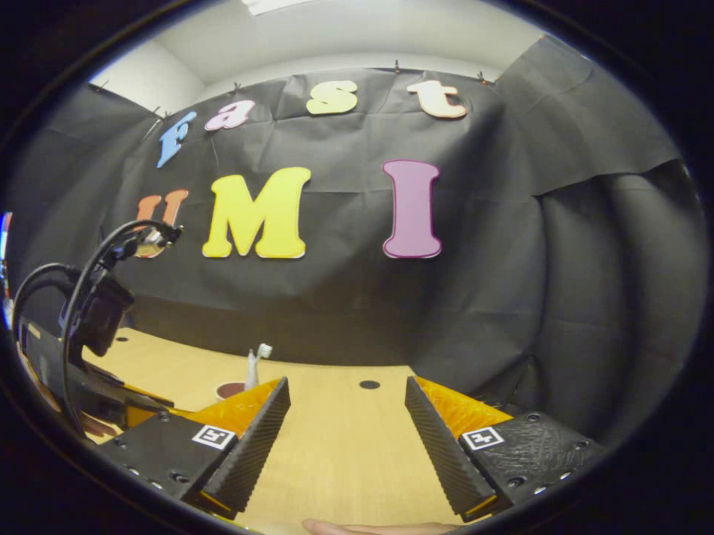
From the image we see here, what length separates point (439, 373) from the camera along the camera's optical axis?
0.634 meters

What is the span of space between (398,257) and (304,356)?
17.01 inches

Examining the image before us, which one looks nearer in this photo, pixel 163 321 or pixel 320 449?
pixel 320 449

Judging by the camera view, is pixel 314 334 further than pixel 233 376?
Yes

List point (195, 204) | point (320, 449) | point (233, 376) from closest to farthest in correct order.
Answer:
point (320, 449)
point (233, 376)
point (195, 204)

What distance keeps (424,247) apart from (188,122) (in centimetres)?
132.8

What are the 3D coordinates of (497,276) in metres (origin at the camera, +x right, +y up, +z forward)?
(0.400, -0.025, 0.592)

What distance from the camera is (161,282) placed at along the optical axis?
635 mm

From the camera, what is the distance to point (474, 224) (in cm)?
61.1

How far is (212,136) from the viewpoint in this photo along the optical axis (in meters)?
0.737

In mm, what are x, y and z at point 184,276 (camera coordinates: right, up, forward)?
(-583, -28, 651)

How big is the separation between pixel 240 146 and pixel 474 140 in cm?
82.5

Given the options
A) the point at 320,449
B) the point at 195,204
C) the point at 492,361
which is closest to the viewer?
the point at 320,449

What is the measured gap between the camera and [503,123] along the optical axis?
563mm

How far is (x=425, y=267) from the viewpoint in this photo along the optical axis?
2.066 ft

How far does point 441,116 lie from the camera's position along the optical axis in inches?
24.18

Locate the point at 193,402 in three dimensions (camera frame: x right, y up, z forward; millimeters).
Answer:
(-342, -319, 332)

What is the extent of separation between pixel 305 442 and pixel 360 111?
1.064 meters

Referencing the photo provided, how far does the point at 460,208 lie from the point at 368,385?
0.603 m

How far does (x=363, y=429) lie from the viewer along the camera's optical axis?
34.9 cm

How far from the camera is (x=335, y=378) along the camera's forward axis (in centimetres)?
58.8

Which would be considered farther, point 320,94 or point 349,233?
point 320,94

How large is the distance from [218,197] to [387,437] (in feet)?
2.964
